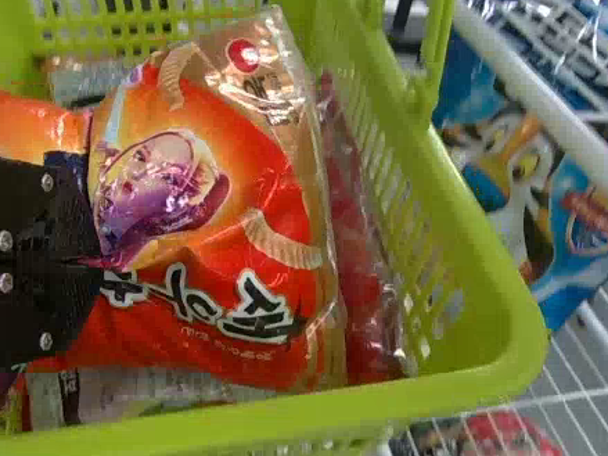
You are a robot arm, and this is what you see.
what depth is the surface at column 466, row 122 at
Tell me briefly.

Roughly 474mm from the viewpoint.

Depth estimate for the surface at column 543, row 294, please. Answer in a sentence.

That's 430mm.

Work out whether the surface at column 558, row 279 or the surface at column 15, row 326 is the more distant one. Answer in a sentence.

I think the surface at column 558, row 279.

